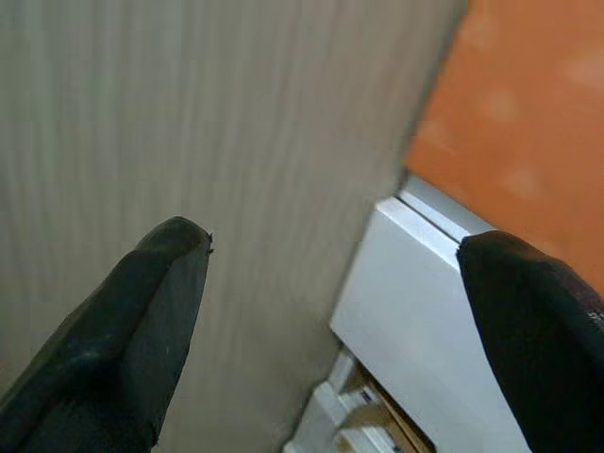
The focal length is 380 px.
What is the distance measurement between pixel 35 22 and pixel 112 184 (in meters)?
0.06

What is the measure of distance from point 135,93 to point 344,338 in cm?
27.5

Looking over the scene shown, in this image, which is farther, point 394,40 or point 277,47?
point 394,40

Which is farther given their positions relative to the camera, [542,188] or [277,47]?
[542,188]

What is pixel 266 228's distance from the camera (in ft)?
0.79

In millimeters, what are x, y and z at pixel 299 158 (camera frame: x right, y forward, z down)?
(-1, 219, -37)

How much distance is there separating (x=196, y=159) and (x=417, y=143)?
0.15 meters

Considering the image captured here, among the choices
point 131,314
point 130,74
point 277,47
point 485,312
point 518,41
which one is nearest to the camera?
point 131,314

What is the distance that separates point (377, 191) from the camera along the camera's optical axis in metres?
0.29

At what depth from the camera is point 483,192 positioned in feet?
0.75

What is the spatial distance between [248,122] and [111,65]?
0.212 feet

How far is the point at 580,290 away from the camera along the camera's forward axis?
0.217 ft

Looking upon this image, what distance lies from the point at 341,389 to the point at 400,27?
362mm

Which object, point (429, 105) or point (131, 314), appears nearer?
point (131, 314)

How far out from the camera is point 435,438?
0.30 m

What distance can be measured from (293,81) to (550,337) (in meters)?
0.15

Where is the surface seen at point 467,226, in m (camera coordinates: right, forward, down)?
(0.108, 0.249, 0.002)

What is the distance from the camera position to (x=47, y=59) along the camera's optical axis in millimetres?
121

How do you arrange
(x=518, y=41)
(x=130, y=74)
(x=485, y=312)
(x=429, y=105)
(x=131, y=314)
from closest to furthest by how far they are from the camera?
1. (x=131, y=314)
2. (x=485, y=312)
3. (x=130, y=74)
4. (x=518, y=41)
5. (x=429, y=105)

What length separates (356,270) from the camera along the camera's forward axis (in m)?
0.31

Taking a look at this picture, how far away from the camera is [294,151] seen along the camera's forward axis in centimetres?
21.4

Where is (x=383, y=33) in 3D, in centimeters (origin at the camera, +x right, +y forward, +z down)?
(4.3, 19.9, -9.8)

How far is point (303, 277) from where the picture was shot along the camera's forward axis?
0.998ft
